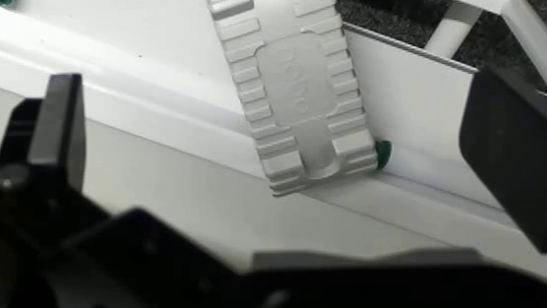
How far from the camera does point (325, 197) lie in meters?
0.370

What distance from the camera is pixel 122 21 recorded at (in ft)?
1.073

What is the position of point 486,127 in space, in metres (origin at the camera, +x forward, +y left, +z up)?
(0.176, -0.051, 0.007)

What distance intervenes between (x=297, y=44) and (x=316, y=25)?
0.036 ft

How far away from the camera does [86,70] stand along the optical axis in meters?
0.339

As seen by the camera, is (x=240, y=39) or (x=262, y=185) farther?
(x=262, y=185)

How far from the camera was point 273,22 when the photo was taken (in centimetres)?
27.6

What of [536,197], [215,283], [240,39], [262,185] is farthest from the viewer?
[262,185]

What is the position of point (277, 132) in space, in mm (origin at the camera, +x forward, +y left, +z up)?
(296, -1, 10)

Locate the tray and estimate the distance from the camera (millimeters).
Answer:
(124, 7), 324 millimeters

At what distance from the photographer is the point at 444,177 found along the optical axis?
1.215 feet

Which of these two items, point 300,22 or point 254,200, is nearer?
point 300,22

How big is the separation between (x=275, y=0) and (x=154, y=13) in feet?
0.262

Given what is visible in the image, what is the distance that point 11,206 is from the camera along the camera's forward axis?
0.365ft

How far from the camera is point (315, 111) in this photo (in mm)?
295

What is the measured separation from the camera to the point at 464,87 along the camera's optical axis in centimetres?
34.8

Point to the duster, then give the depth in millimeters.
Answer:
(287, 55), 283 millimeters

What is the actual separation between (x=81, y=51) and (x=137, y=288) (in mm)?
268

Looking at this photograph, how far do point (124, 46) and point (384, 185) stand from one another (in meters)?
0.152
